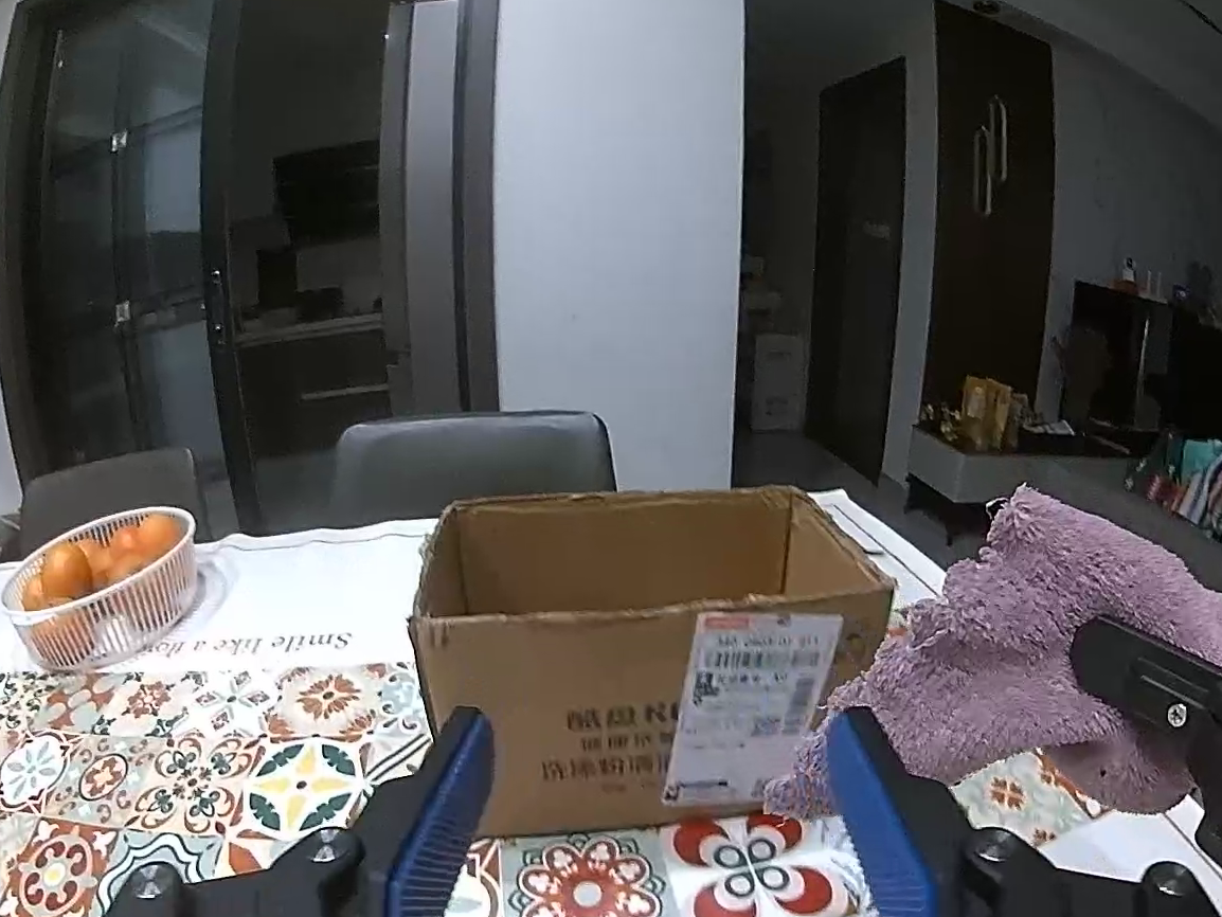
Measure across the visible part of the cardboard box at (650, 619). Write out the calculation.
True size ~ 20.2 cm
Opposite edges: (643, 494), (663, 821)
Size in pixels = sqrt((663 - 643)**2 + (821 - 494)**2) = 328 px
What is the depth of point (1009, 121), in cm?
202.0
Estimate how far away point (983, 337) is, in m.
2.440
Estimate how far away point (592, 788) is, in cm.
32.8
